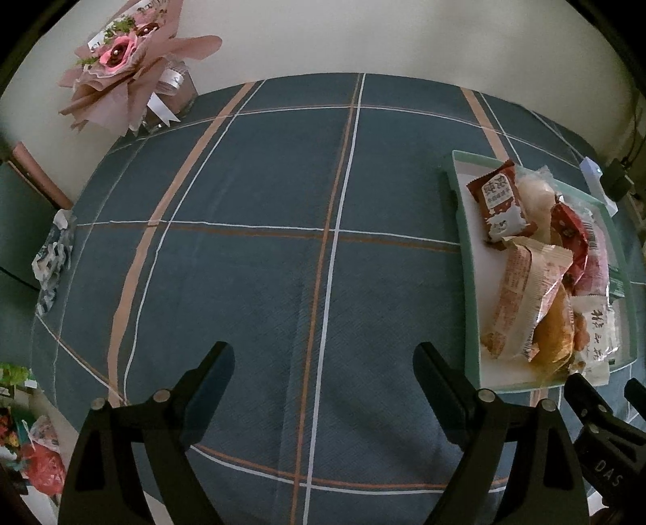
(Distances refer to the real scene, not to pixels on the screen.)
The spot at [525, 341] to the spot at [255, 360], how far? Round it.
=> 8 in
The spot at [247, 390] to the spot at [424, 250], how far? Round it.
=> 7 in
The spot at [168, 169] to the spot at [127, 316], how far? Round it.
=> 9 in
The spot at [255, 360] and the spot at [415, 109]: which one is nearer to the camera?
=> The spot at [255, 360]
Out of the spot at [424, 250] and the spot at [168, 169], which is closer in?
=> The spot at [424, 250]
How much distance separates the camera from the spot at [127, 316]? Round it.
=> 8 in
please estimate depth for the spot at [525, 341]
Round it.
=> 5 in
